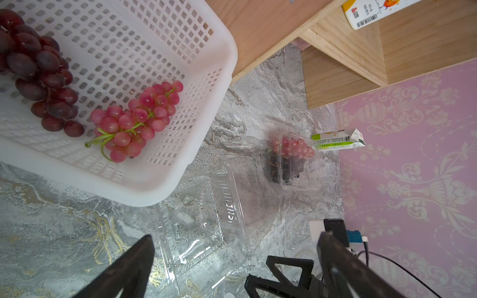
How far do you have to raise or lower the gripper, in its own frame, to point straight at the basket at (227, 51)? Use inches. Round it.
4 inches up.
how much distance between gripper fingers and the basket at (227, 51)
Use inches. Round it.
Approx. 10 inches.
